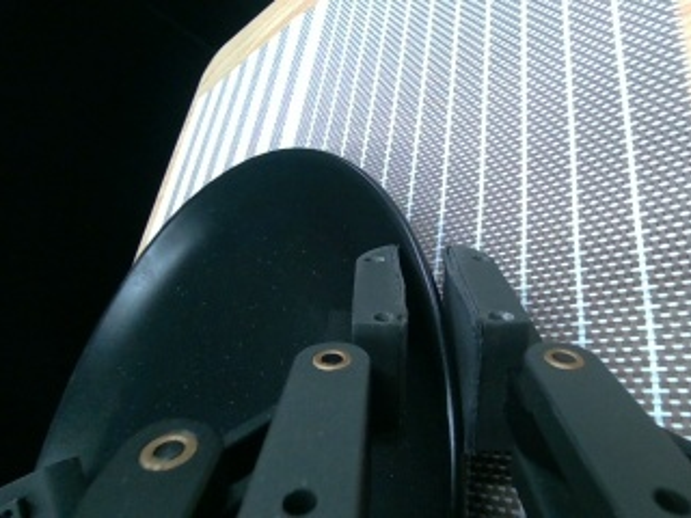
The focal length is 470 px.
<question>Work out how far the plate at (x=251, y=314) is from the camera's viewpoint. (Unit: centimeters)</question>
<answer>18.3</answer>
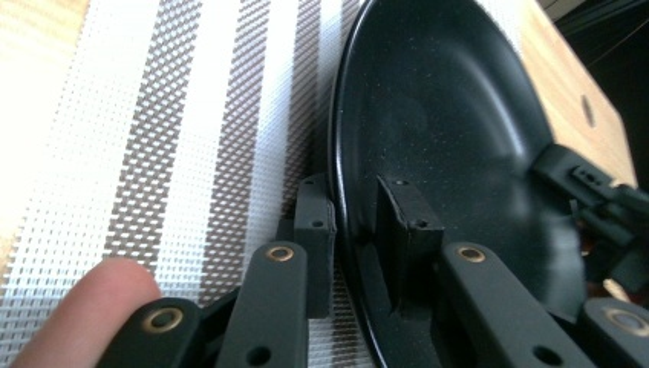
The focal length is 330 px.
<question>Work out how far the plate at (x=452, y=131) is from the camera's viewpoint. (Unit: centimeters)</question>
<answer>18.9</answer>
